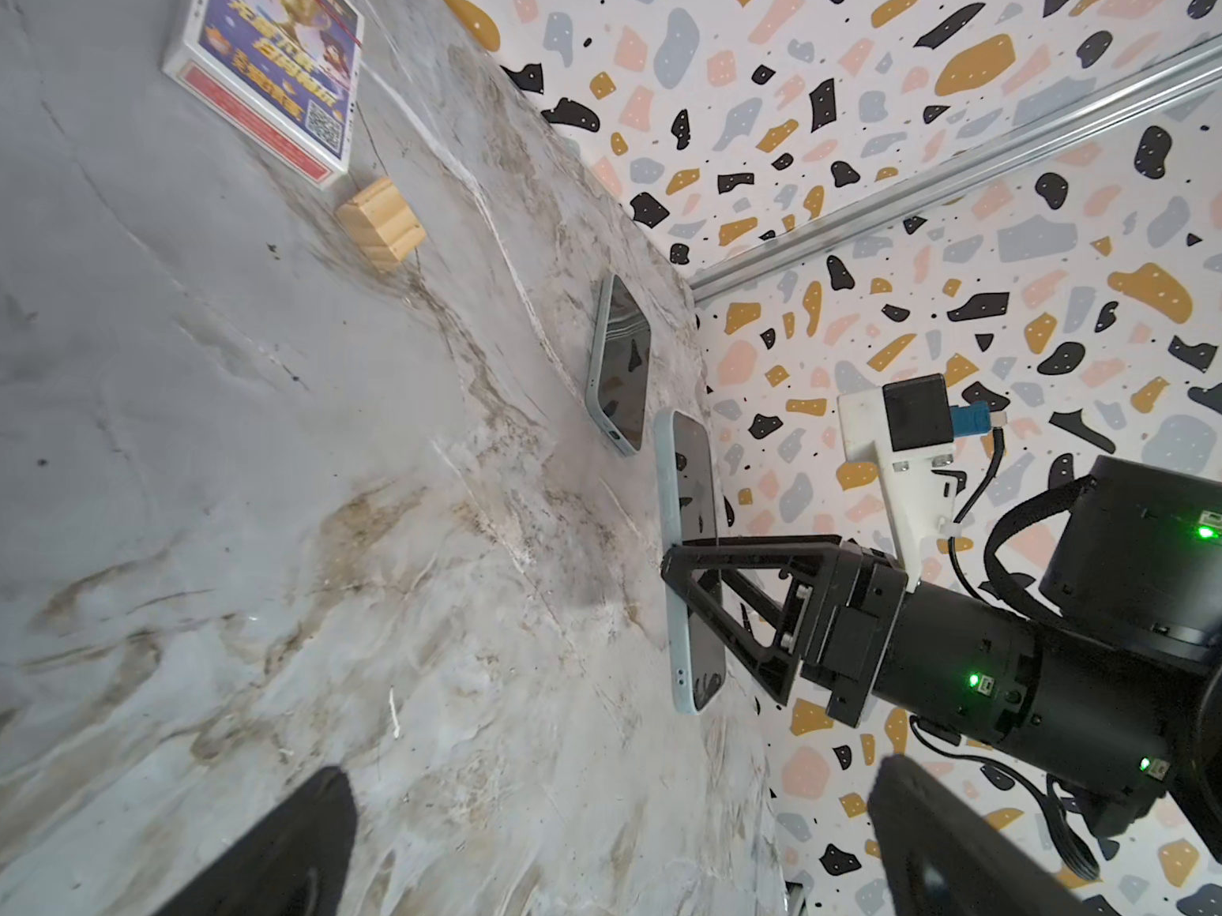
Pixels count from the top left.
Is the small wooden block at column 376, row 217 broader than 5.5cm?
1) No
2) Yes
1
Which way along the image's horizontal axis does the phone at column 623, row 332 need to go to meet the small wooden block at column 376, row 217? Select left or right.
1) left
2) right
1
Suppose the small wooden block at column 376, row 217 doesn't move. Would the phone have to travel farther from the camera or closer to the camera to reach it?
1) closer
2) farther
1
